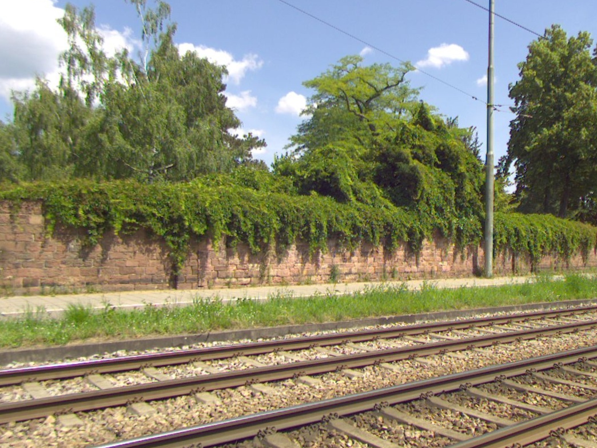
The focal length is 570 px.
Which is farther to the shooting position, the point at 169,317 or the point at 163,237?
the point at 163,237

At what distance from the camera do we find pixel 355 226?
59.1 ft

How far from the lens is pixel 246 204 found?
51.0 feet

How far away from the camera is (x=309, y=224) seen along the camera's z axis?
664 inches

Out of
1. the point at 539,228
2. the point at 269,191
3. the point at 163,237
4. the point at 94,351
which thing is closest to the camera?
the point at 94,351

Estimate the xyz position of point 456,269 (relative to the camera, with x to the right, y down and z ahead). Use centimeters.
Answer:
(611, 171, 2147)

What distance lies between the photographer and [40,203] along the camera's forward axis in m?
13.0

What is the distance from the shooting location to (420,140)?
21.0m

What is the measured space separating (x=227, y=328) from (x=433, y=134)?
14997mm

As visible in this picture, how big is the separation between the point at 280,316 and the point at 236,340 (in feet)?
3.50

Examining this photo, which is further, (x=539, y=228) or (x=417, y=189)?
(x=539, y=228)

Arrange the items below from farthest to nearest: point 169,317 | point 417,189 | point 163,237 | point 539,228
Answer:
point 539,228
point 417,189
point 163,237
point 169,317

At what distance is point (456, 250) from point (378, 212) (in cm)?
466

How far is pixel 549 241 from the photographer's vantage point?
25319mm

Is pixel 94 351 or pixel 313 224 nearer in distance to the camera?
pixel 94 351

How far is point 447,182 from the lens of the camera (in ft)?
68.0

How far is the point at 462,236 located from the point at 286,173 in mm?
7560

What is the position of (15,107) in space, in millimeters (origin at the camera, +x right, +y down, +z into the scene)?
(-18274, -7207, 39474)

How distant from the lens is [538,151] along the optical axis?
134ft

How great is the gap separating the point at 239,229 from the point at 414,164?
284 inches

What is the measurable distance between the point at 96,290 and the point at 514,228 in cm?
1707

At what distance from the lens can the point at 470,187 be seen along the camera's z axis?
21.5 metres

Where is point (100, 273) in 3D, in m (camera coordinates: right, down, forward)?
(-4.54, 1.11, 13.68)
